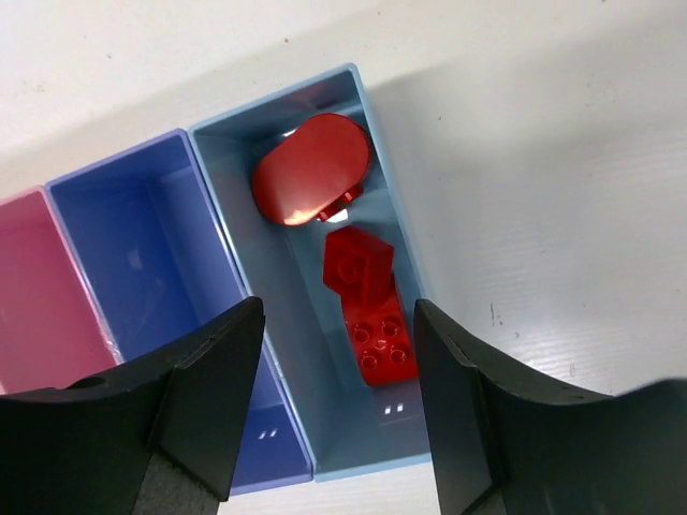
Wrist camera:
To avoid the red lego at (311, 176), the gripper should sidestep right.
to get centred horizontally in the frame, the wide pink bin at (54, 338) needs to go right.
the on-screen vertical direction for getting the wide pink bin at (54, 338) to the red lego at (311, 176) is up
